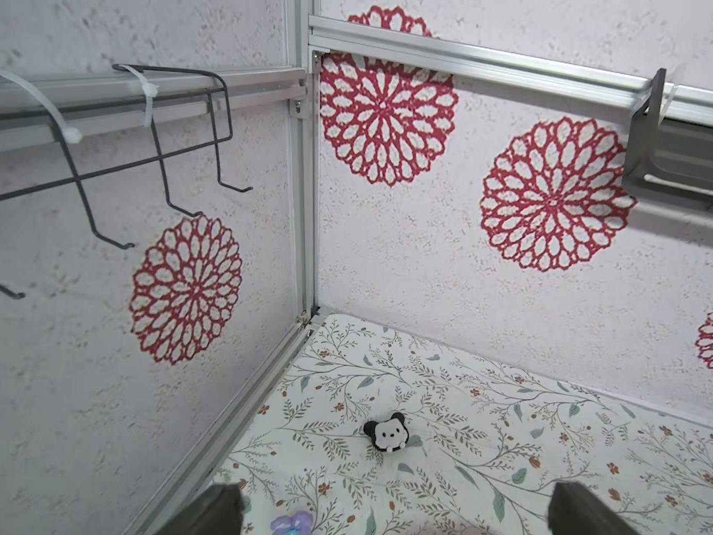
Give the straight-line distance between the panda toy and the tool tip. Use mm. Roughly is fine. approx. 366 mm
